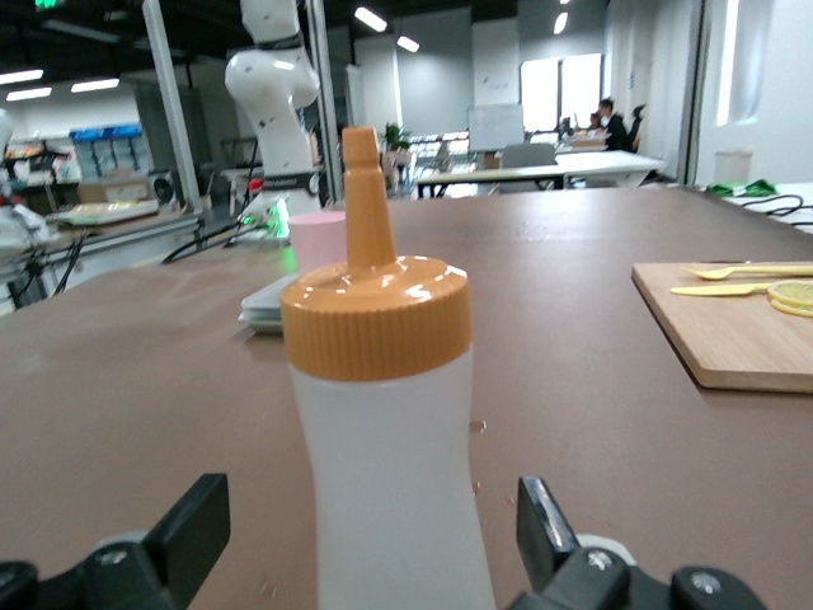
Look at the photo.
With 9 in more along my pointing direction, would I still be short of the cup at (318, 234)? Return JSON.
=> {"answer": true}
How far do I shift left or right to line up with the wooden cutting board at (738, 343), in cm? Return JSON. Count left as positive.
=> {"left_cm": -28.8}
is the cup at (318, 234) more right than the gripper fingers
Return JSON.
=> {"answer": false}
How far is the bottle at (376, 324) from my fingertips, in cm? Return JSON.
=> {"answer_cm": 7.4}
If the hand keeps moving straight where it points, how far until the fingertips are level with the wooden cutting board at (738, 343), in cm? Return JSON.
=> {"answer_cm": 24.3}
